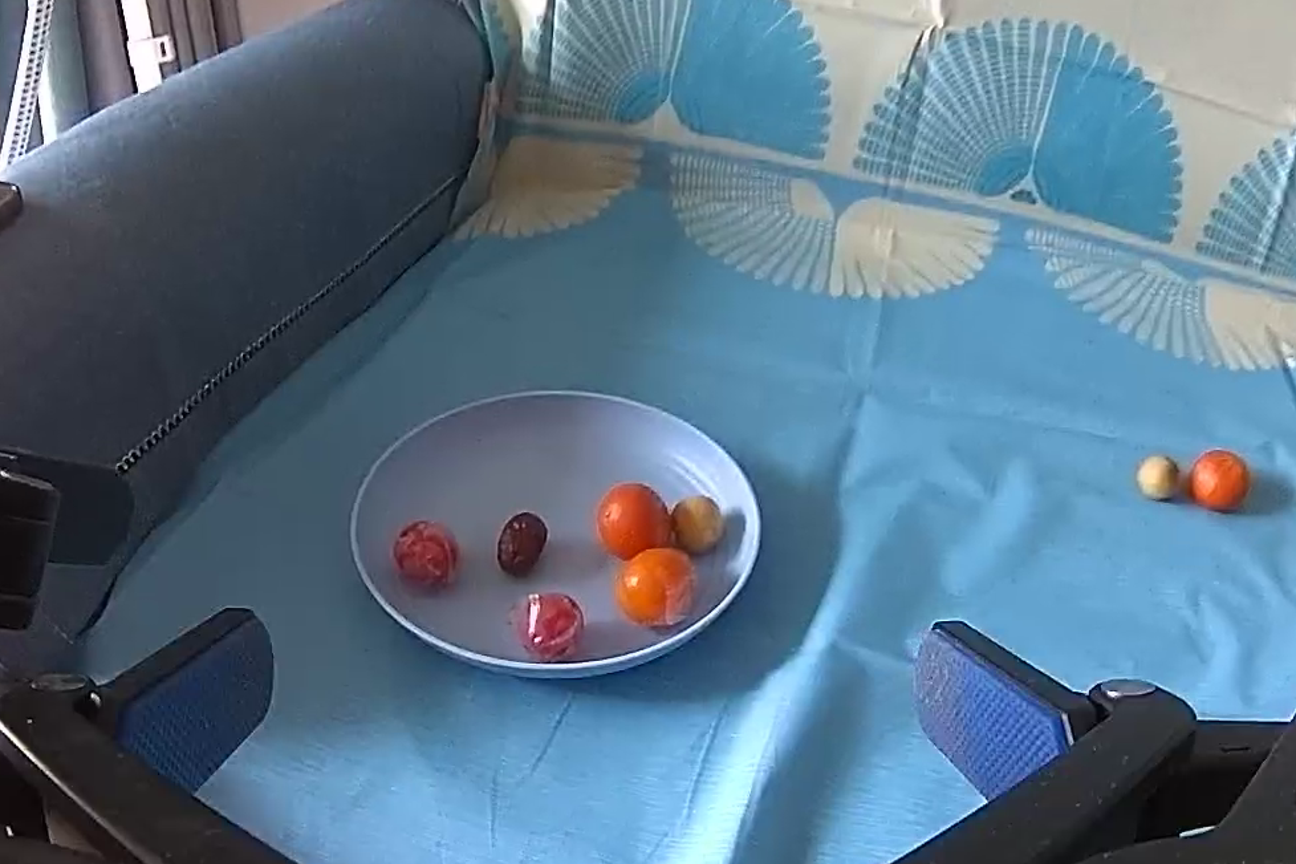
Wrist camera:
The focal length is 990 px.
- With sorted(objs, key=lambda o: o.x), would the plastic-wrapped red fruit seen at (422, 552) appear before or after a detection at the image's centre column?
- Before.
- Ignoring the half of the frame that the plastic-wrapped red fruit seen at (422, 552) is in, which half remains to look at, right or left?
- Right.
